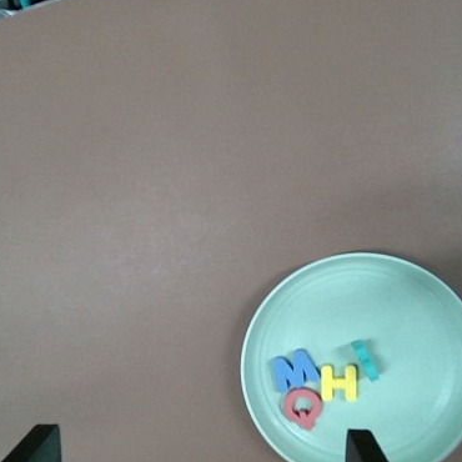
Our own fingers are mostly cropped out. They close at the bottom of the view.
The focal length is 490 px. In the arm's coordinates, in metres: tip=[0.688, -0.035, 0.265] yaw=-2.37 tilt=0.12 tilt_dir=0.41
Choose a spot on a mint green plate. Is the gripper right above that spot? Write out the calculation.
Mint green plate: at (382, 301)
Where the gripper would land: (255, 328)
Gap right in the picture ~ 0.109 m
Gap up in the picture ~ 0.020 m
Picture right, in the arm's axes = (cos(yaw), sin(yaw)) = (cos(-2.37), sin(-2.37)) = (-0.717, -0.697)
Picture up, in the arm's axes = (-sin(yaw), cos(yaw)) = (0.697, -0.717)
Move = gap right * picture right + gap up * picture up = 0.109 * (-0.717, -0.697) + 0.020 * (0.697, -0.717) = (-0.064, -0.090) m
New position = tip + move = (0.688, -0.035) + (-0.064, -0.090) = (0.624, -0.125) m
Length of the move = sqrt((-0.064)**2 + (-0.090)**2) = 0.110 m
Lined up (within 0.02 m)? 0.110 >= 0.02, so no
